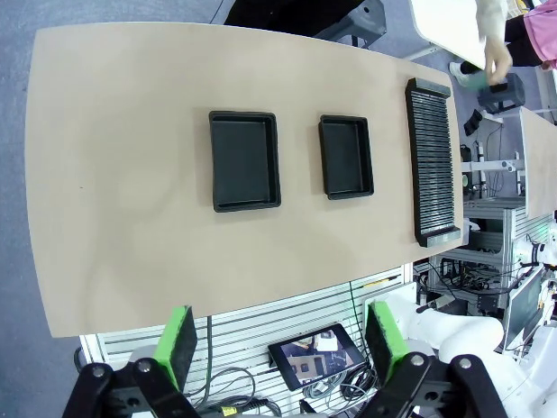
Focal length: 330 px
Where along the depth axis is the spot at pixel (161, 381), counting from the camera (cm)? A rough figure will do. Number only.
9
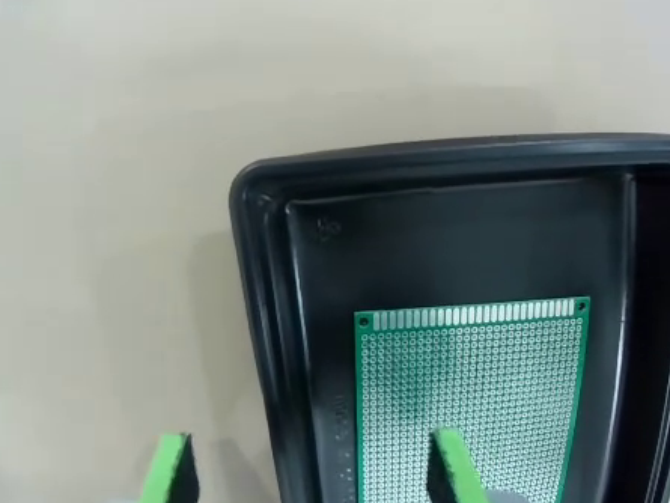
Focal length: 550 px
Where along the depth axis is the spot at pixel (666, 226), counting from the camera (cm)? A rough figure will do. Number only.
15
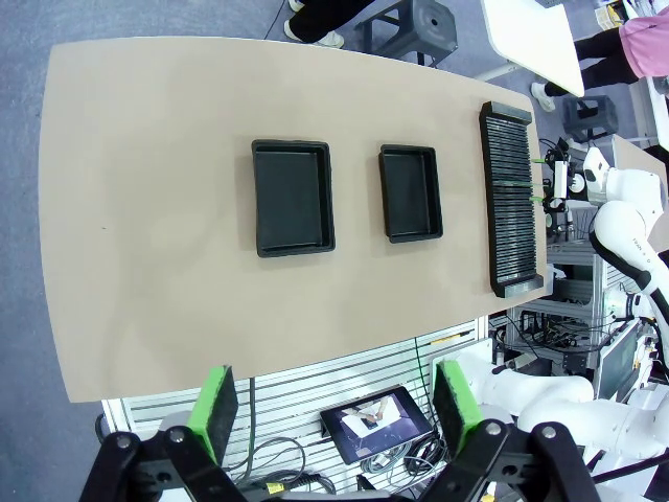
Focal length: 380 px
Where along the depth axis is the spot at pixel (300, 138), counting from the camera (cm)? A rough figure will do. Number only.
64
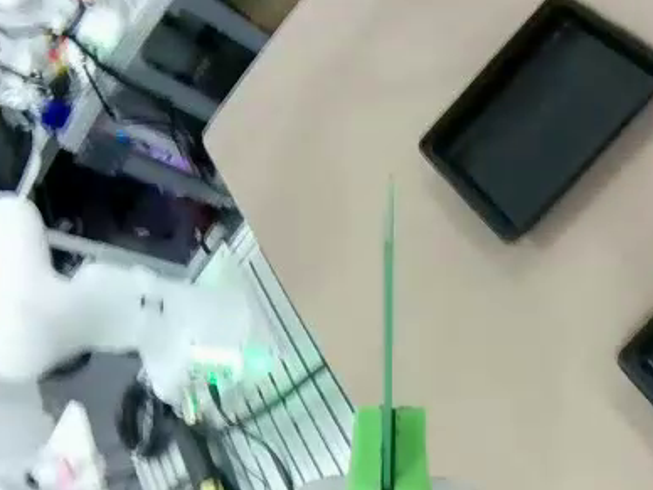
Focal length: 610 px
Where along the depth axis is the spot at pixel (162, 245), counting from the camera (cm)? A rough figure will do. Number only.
253
